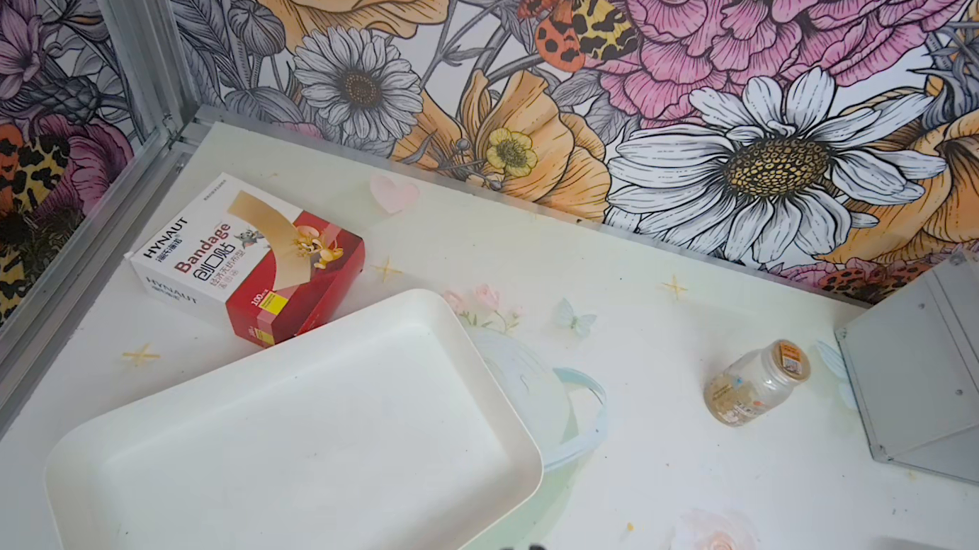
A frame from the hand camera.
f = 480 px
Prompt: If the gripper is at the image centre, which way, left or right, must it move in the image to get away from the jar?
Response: left

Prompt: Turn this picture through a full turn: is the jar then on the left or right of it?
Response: right

